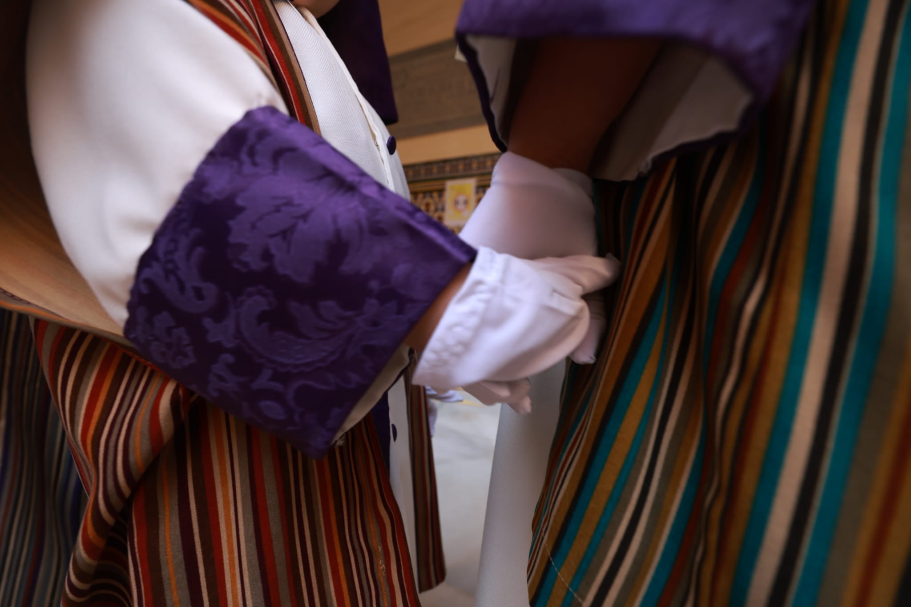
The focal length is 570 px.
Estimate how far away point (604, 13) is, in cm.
29.5
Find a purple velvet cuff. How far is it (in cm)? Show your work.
Location: (285, 279)
Endpoints: (203, 394), (364, 173)
Apparent size = √((364 - 203)² + (394 - 173)²) = 273 px
Actual size ≈ 19.0 cm
Depth = focal length × actual size / apparent size = 570 × 19.0 / 273 = 39.7 cm
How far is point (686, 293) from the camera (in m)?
0.42
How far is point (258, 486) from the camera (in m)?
0.50
